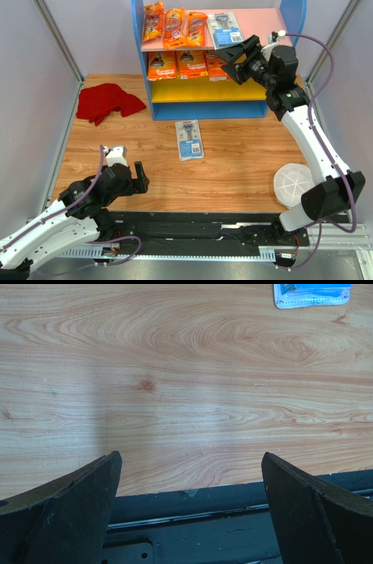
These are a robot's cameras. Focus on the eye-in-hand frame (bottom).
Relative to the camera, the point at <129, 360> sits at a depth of 257 millimeters.
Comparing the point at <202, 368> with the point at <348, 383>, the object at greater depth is the point at <348, 383>.
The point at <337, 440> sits 332 millimeters from the camera.
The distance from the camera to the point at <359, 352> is 330 millimeters.
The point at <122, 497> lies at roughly 275 millimeters from the camera.
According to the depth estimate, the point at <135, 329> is 256 millimeters from the camera.
